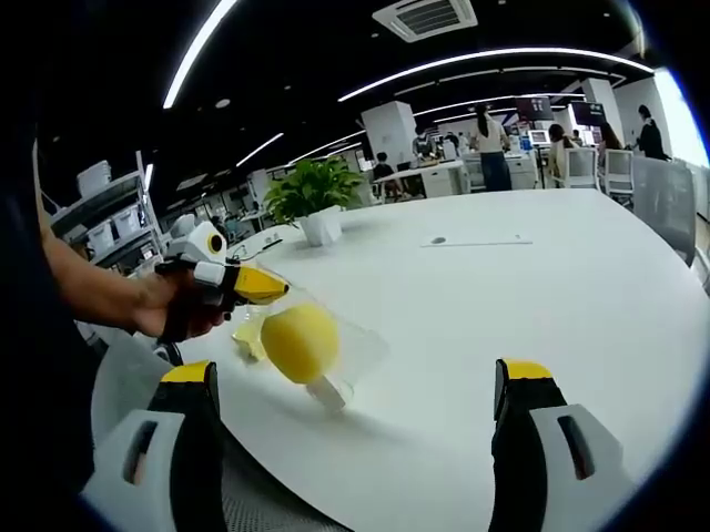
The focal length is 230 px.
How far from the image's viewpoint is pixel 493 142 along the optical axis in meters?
2.072

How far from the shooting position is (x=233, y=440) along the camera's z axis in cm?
19.8

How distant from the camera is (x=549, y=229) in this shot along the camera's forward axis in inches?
17.30

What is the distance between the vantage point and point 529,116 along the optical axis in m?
1.959

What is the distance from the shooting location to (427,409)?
0.199 metres

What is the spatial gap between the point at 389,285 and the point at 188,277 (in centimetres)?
35.8

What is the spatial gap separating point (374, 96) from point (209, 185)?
476.7 cm

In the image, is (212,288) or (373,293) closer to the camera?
(212,288)

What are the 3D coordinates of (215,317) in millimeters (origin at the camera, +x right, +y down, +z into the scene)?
(-165, 66, 233)

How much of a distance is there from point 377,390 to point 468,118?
7319mm

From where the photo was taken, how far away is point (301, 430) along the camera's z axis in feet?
0.687

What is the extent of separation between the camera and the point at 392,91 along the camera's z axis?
424.6 centimetres

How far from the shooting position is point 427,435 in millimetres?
171

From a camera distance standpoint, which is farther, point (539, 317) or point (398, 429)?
point (539, 317)

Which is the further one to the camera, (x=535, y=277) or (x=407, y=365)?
(x=535, y=277)

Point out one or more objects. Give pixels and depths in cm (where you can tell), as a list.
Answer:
- white table (499, 299): 31.2 cm
- round yellow silicone block (296, 343): 18.5 cm
- potted plant (315, 200): 79.1 cm
- clear plastic bag (343, 347)

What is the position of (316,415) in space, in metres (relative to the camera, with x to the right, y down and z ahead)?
(-0.046, 0.180, 0.228)

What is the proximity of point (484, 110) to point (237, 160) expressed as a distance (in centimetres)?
562.7
